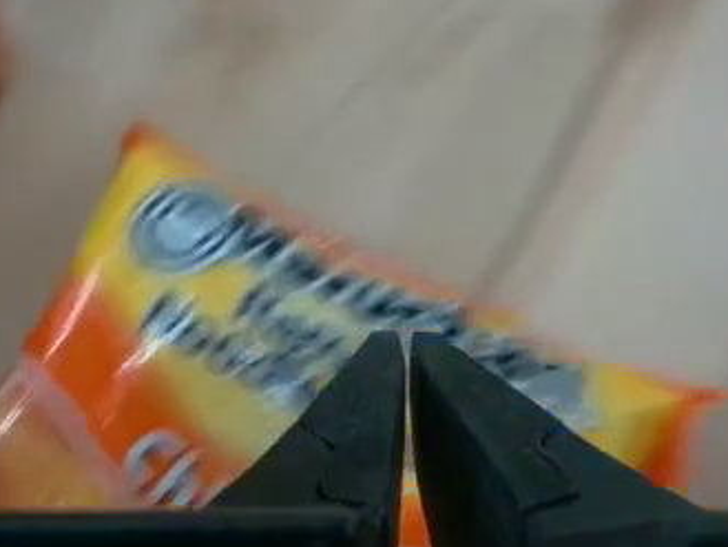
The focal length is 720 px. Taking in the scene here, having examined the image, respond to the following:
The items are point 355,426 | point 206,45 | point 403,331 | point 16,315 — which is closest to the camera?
point 355,426

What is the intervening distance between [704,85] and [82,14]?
180 mm

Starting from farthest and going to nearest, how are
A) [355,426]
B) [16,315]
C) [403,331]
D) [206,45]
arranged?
[206,45] → [16,315] → [403,331] → [355,426]

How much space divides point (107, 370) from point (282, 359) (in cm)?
3.4

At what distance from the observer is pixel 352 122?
0.640 ft

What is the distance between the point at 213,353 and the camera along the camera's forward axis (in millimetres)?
140

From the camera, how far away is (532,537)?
0.189ft

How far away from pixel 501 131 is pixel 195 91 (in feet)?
0.280

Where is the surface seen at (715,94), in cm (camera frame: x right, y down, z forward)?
(9.7, -5.0, 19.8)

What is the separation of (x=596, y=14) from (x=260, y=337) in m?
0.141

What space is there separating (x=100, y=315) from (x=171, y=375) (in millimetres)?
19

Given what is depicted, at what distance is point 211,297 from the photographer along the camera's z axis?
0.144 m

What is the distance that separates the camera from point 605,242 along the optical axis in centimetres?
18.4

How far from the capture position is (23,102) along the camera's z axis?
0.197 metres

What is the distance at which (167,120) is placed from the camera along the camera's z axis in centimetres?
19.5

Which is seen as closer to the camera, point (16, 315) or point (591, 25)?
point (16, 315)

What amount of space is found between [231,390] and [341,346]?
2.3 centimetres

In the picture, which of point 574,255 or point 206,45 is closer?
point 574,255

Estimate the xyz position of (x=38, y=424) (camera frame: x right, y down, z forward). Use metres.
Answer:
(-0.062, 0.029, 0.136)

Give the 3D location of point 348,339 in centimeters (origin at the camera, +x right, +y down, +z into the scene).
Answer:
(-0.3, 1.3, 14.3)

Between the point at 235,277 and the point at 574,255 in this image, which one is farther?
the point at 574,255

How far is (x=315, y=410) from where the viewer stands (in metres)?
0.078

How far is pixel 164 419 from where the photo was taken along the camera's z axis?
0.135m
